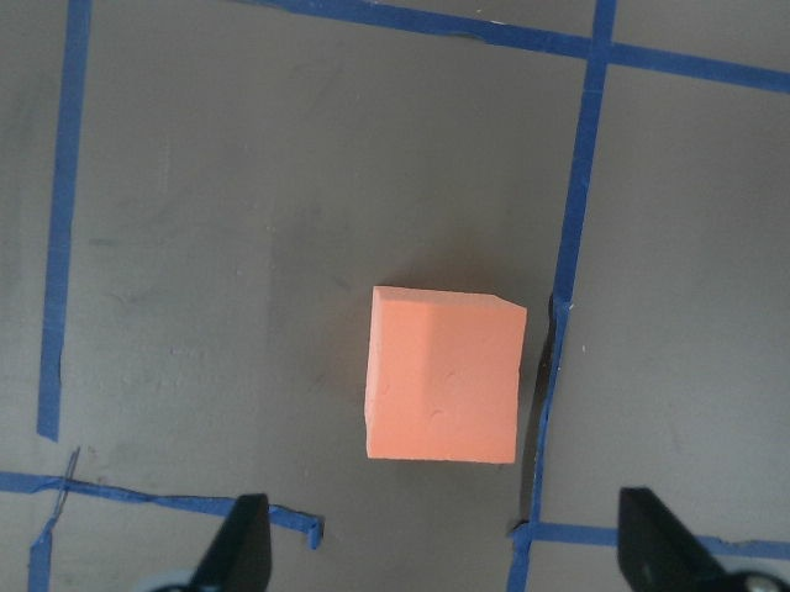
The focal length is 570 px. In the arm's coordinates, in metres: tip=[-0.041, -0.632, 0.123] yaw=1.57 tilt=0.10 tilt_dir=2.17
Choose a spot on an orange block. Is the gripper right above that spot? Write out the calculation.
Orange block: pixel (446, 348)
Where the gripper would land: (417, 441)
Error right in the image ≈ 0.011 m
Error up in the image ≈ 0.036 m
Image right, in the arm's axes = (cos(yaw), sin(yaw)) = (cos(1.57), sin(1.57)) = (0.001, 1.000)
Image up, in the arm's axes = (-sin(yaw), cos(yaw)) = (-1.000, 0.001)
Move = error right * image right + error up * image up = 0.011 * (0.001, 1.000) + 0.036 * (-1.000, 0.001) = (-0.036, 0.011) m
Target = tip + move = (-0.041, -0.632) + (-0.036, 0.011) = (-0.077, -0.621) m
Distance to move = sqrt((-0.036)^2 + 0.011^2) = 0.038 m
Lined up (within 0.02 m)? 0.038 >= 0.02, so no
